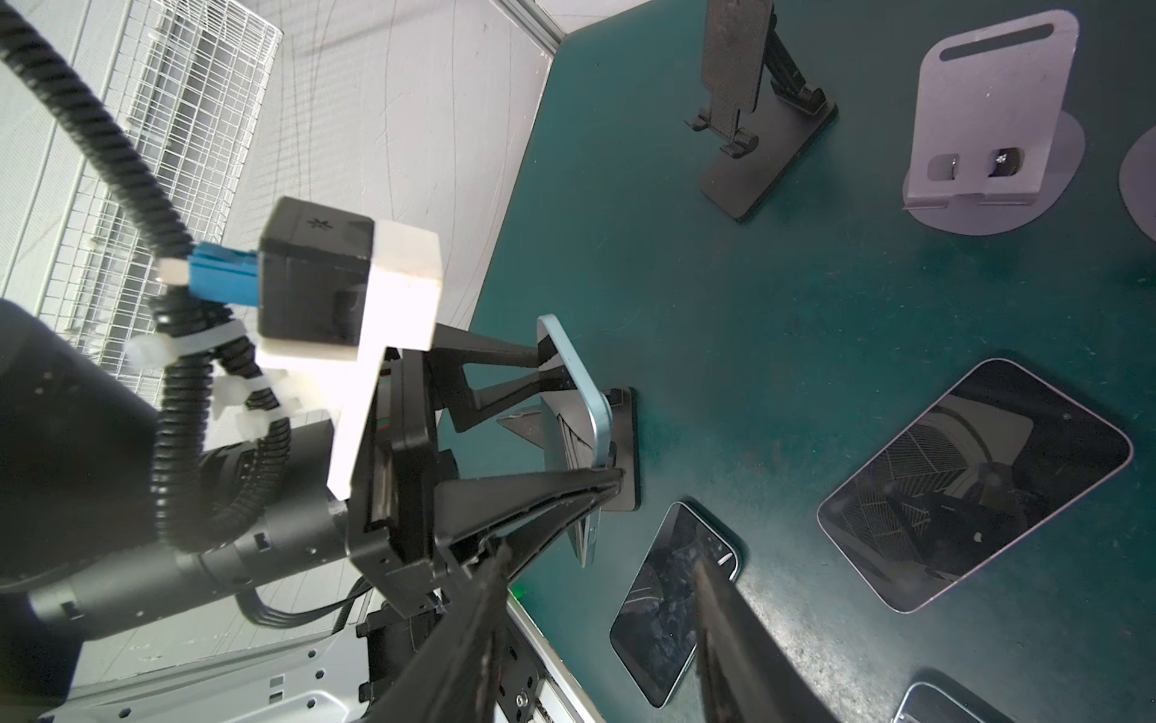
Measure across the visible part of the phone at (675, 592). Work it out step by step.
Actual span: about 14.7 cm
Opposite edges: (631, 675), (711, 526)
Apparent span = sqrt((711 - 631)^2 + (675 - 526)^2) = 169 px
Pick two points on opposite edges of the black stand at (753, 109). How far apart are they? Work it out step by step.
Actual span: about 10.3 cm
Opposite edges: (711, 102), (828, 123)
Apparent span = sqrt((828 - 711)^2 + (123 - 102)^2) = 119 px
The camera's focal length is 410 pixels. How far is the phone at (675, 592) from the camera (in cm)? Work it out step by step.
Depth = focal length * actual span / apparent span = 410 * 14.7 / 169 = 35.7 cm
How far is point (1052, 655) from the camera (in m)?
0.209
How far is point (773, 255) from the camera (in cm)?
35.4
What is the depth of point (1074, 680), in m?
0.202
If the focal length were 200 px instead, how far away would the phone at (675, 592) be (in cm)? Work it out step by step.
Depth = focal length * actual span / apparent span = 200 * 14.7 / 169 = 17.4 cm
